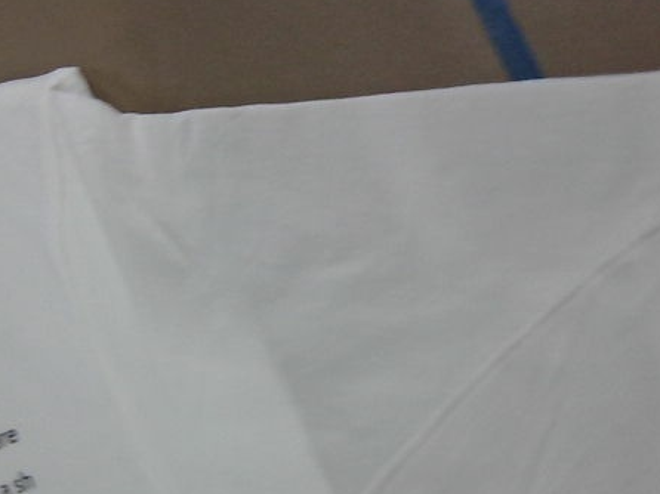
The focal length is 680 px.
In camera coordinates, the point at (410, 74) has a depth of 10 inches.
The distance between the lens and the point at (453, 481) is 10 inches.
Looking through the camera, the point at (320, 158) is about 10 inches away.
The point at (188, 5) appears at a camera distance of 11 inches.
